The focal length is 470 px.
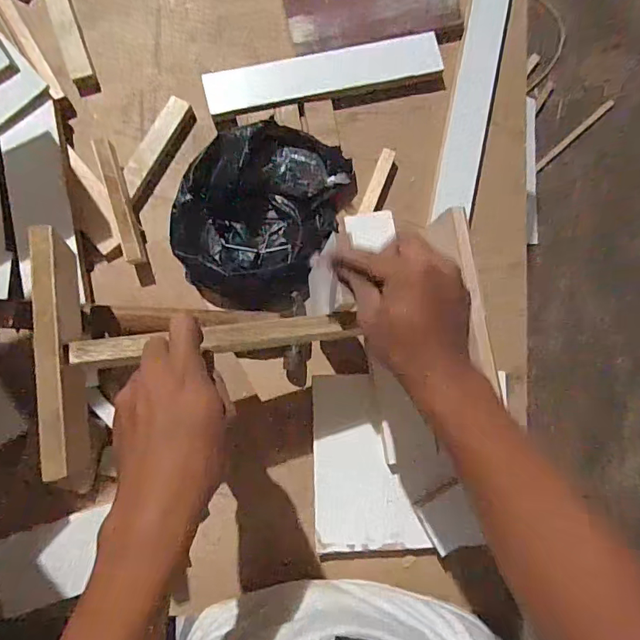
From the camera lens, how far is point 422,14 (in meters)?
0.605

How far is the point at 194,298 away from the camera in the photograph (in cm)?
56.2

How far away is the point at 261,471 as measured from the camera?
0.567m

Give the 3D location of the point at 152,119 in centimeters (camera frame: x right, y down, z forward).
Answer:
(-20.6, -24.7, 58.6)

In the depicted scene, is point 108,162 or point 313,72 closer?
point 108,162

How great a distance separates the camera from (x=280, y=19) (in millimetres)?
592

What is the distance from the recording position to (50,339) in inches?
14.44

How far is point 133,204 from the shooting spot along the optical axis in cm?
56.1

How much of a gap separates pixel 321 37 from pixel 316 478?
536mm

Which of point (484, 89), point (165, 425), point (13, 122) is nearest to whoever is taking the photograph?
point (165, 425)

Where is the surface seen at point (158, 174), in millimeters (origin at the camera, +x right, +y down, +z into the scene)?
(-195, -175, 571)

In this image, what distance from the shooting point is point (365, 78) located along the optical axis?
0.592m

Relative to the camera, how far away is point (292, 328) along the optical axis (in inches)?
17.27

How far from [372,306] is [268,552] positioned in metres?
0.361

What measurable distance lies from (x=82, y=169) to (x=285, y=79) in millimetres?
264

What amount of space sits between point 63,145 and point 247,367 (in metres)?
0.333

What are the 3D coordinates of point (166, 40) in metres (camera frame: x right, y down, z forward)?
(-0.189, -0.344, 0.585)

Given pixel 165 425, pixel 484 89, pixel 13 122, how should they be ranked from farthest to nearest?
pixel 484 89 → pixel 13 122 → pixel 165 425

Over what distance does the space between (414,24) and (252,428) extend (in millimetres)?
546

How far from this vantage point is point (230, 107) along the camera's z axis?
571mm

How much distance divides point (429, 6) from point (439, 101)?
0.122 meters

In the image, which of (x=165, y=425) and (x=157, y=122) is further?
(x=157, y=122)
